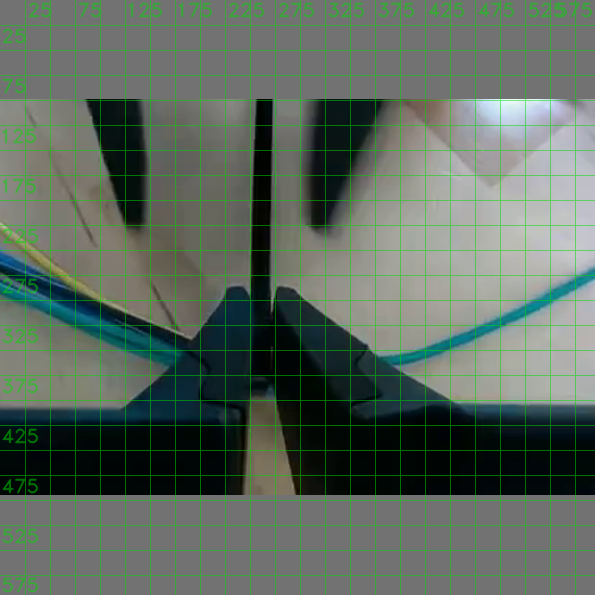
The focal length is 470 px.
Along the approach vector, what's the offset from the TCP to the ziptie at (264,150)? About 3.9 centimeters
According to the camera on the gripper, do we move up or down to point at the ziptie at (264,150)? Up
